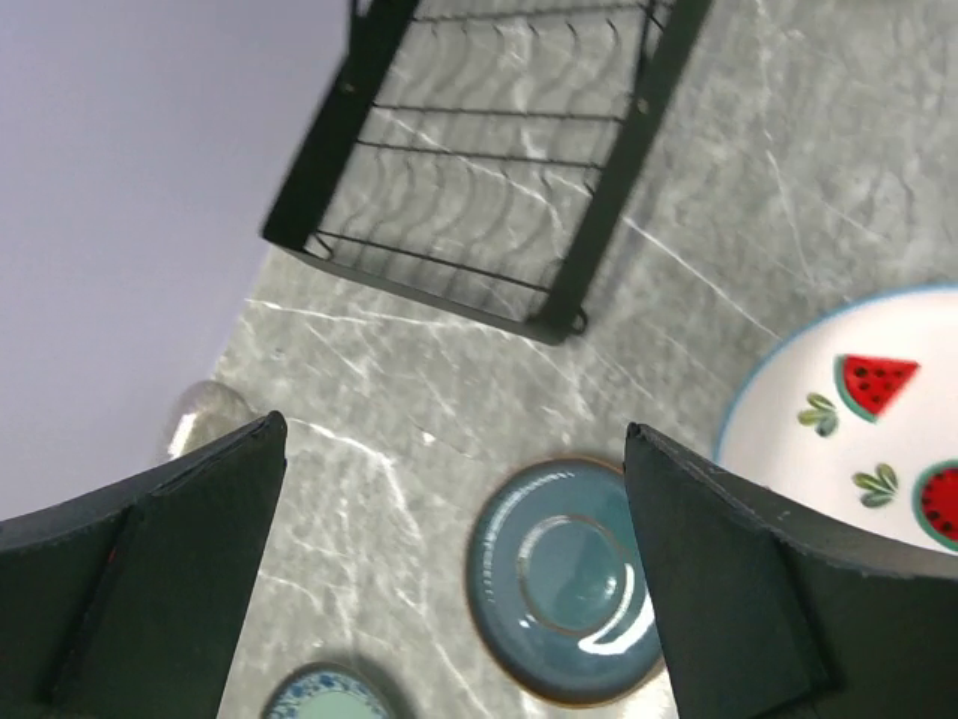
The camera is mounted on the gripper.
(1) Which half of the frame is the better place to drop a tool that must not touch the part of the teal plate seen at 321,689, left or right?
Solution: Right
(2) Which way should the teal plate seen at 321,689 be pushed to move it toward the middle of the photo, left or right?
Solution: Right
